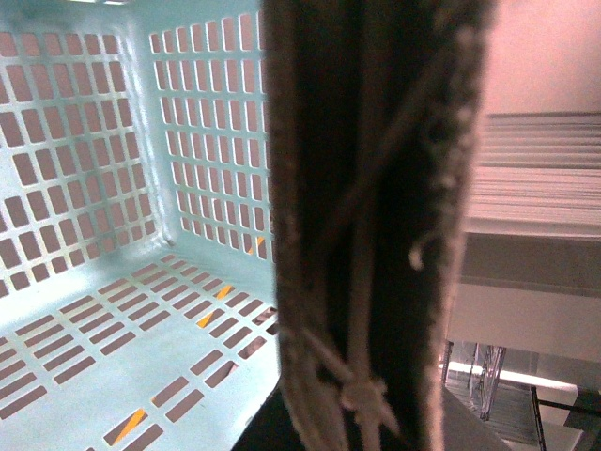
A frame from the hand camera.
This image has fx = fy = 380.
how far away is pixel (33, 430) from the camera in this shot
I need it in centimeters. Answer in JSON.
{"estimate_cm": 21.5}
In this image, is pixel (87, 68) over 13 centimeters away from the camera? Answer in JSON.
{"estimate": true}
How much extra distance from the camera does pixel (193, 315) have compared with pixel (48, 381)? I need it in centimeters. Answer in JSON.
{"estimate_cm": 5.1}
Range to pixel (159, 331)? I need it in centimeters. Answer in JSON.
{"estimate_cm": 27.8}
